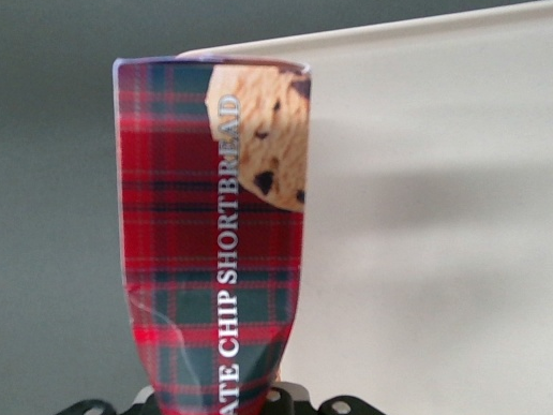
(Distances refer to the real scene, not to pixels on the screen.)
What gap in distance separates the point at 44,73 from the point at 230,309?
23.6cm

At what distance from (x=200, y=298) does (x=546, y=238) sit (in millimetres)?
219

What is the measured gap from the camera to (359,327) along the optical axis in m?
0.248

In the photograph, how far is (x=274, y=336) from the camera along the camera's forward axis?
0.088 m

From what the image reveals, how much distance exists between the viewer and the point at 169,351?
0.085 meters

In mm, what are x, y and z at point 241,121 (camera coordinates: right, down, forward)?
(-7, -17, 84)

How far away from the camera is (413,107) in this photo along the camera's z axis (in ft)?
0.766

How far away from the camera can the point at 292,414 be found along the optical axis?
0.106m

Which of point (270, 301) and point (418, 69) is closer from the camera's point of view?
point (270, 301)

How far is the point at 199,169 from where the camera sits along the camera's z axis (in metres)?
0.084

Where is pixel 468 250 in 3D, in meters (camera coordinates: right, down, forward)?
(0.108, 0.024, 0.238)

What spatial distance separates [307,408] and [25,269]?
0.235 metres

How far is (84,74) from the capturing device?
0.816ft

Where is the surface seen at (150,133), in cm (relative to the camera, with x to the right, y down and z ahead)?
(-2.5, -1.5, 8.2)

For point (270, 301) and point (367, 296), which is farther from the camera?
point (367, 296)

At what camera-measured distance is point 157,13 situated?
0.241 meters

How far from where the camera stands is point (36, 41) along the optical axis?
0.820 ft

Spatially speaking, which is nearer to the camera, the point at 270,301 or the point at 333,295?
the point at 270,301

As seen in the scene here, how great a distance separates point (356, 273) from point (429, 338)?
0.057 metres

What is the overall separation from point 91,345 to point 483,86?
0.286 m

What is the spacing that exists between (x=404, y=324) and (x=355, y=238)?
0.059 metres
